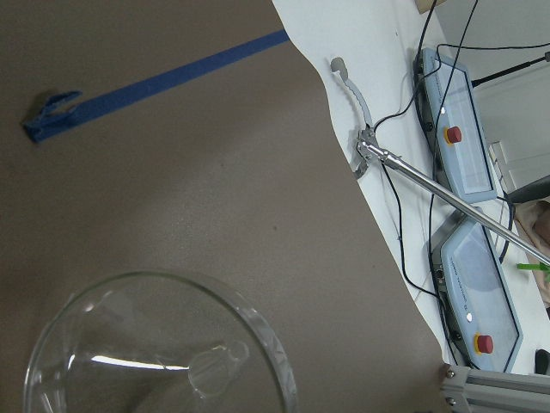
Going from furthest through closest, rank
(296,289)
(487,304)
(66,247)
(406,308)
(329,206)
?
(487,304), (406,308), (329,206), (296,289), (66,247)

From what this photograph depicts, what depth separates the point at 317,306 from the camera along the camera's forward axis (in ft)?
1.011

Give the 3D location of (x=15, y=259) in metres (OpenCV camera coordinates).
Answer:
(-0.116, 0.023, 0.178)

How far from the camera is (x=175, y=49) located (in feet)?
0.843

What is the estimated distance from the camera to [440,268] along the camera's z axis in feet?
2.142

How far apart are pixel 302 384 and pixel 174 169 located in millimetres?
174

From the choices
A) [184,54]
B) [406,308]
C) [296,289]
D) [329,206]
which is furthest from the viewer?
[406,308]

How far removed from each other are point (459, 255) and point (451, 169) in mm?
155

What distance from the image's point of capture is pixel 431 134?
0.726 m

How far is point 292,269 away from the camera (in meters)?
0.296

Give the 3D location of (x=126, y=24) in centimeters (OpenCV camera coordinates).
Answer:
(-8.8, -10.9, 23.6)

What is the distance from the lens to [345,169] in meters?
0.361

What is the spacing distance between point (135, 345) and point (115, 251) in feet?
0.161

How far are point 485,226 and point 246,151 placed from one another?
24.60 inches

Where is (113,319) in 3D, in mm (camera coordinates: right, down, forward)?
(-81, 56, 199)

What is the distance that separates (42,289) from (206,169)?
0.115 meters

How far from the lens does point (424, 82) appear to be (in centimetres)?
71.9

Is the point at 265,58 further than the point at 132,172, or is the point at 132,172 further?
the point at 265,58

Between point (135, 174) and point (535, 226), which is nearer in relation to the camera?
point (135, 174)

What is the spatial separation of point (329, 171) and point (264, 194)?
0.081 metres

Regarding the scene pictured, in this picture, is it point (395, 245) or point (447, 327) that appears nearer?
point (395, 245)

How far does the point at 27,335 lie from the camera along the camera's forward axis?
6.95 inches

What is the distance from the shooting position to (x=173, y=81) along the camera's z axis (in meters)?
0.251
